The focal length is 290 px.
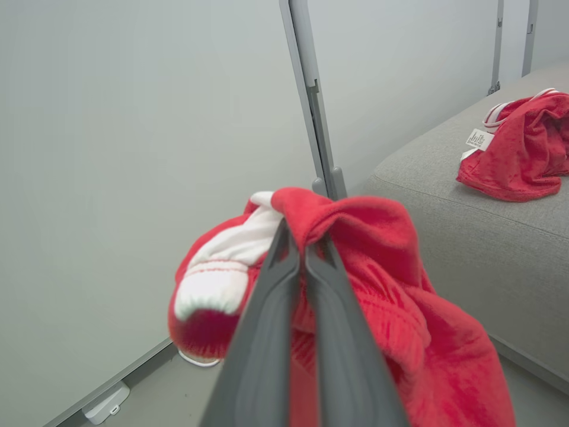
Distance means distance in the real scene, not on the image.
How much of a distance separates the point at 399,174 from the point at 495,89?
4.031 feet

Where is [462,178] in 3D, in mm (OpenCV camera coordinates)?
(270, -54, 414)

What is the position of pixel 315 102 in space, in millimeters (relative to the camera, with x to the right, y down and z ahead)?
(84, -296, 753)

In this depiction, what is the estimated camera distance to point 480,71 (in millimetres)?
1173

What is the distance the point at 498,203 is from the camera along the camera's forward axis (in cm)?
38.9

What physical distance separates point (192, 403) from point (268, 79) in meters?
0.732

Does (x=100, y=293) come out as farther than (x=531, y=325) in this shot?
Yes

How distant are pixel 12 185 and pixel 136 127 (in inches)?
8.20

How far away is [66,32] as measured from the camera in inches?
17.66

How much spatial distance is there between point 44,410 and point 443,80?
1487 millimetres

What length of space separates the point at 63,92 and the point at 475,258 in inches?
27.36

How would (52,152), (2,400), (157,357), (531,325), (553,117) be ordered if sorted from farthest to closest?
(157,357) > (2,400) > (52,152) > (531,325) > (553,117)

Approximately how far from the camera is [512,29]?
3.652 feet

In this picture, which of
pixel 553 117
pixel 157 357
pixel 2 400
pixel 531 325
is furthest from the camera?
pixel 157 357

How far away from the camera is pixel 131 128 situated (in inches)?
21.33

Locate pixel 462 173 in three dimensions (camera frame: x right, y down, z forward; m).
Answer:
(0.270, -0.061, 0.414)

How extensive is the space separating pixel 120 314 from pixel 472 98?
1.507 meters

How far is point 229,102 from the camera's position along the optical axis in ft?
2.054

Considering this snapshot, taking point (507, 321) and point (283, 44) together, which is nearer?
point (507, 321)

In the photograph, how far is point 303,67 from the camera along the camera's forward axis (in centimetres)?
71.1

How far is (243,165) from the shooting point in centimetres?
69.1

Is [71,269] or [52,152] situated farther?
[71,269]

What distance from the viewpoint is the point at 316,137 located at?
0.798 m
